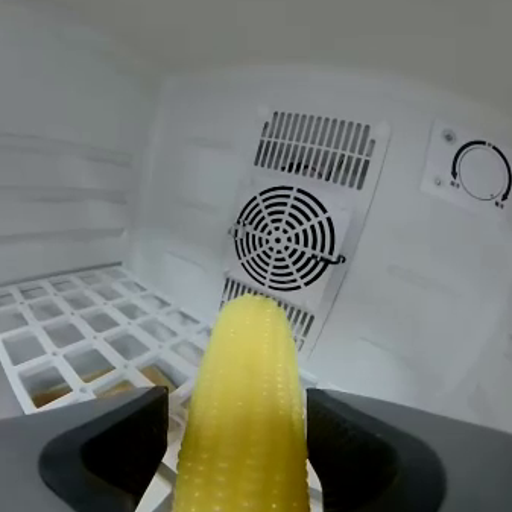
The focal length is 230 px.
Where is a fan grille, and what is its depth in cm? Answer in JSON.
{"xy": [284, 233], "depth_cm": 16.8}
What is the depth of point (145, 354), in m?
0.143
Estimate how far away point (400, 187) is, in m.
0.133
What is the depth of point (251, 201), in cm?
18.0
